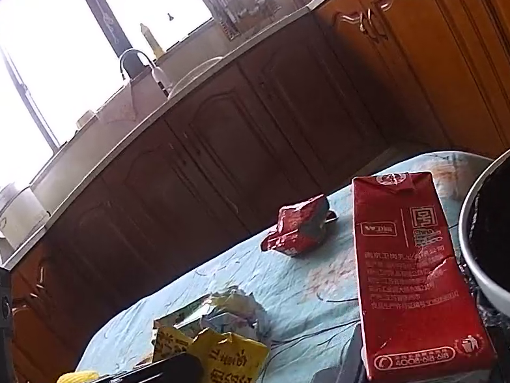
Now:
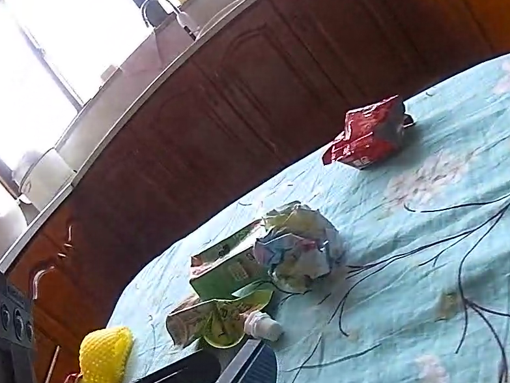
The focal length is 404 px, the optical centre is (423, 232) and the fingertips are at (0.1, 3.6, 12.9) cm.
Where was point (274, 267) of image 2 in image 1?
[216, 337]
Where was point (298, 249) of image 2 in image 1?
[233, 325]
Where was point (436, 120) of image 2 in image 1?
[354, 217]
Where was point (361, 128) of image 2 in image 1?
[290, 224]
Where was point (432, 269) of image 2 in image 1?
[326, 348]
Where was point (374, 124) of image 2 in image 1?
[300, 222]
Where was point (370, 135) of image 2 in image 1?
[296, 231]
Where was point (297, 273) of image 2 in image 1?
[233, 344]
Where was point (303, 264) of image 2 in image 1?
[238, 337]
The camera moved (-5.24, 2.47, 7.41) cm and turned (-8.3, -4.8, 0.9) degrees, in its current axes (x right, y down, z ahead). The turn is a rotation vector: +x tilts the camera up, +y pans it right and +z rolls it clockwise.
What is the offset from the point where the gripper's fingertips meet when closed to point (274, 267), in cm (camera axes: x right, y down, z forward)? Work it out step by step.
In image 1: (216, 337)
Lens distortion: too large to triangulate
Depth ≈ 28.0 cm
Right of the camera ≈ -10.9 cm
Down from the camera ≈ 2.5 cm
From the fingertips = (right, down, depth) − fingertips = (-10.9, 2.5, 28.0) − (0.1, 3.6, 12.9) = (-11.0, -1.1, 15.1) cm
Would the fingertips close on that exact spot? no
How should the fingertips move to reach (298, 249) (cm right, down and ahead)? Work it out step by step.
In image 1: (233, 325)
Lens distortion: too large to triangulate
Depth ≈ 26.8 cm
Right of the camera ≈ -8.6 cm
Down from the camera ≈ 1.2 cm
From the fingertips = (right, down, depth) − fingertips = (-8.6, 1.2, 26.8) − (0.1, 3.6, 12.9) = (-8.7, -2.4, 13.9) cm
Would the fingertips close on that exact spot? no
